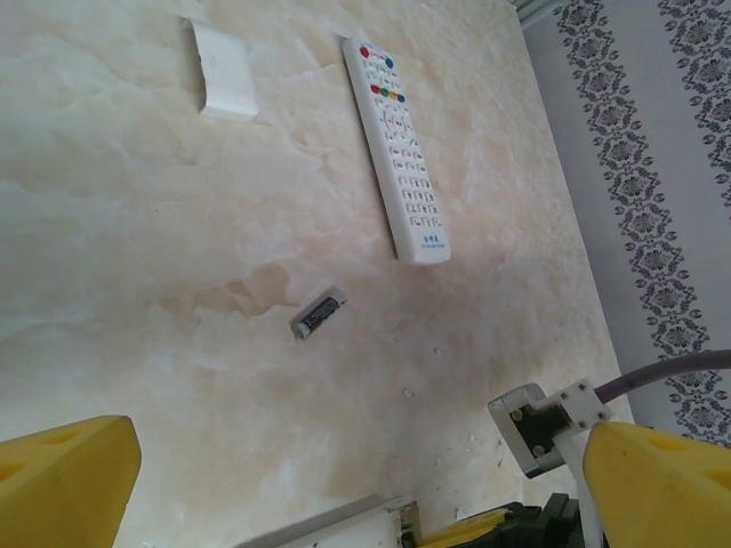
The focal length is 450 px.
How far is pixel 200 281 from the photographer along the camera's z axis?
0.220 meters

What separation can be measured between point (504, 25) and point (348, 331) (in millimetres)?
600

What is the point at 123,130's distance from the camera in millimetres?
211

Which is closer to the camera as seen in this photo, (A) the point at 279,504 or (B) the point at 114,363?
(B) the point at 114,363

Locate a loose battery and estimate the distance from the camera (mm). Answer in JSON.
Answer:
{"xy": [318, 313], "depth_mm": 259}

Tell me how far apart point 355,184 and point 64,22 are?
18.6 centimetres

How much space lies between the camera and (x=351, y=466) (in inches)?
10.19

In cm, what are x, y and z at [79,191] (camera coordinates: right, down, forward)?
(-11.9, -3.7, 19.0)

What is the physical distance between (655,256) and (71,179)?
2.469ft

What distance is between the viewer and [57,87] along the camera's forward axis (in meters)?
0.194

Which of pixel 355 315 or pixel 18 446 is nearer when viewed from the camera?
pixel 18 446

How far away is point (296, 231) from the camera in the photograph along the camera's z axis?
27.3cm

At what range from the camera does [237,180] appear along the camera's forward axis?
0.251 m

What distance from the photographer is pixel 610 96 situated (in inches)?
27.84

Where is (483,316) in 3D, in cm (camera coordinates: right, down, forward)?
(11.4, 3.5, 40.8)

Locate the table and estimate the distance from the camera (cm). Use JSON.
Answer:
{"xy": [137, 285], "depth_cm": 19.8}

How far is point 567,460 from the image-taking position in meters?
0.205

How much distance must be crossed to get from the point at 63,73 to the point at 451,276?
0.972 ft

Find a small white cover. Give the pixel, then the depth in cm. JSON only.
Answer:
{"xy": [223, 69], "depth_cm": 25.2}

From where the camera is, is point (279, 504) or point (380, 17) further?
point (380, 17)
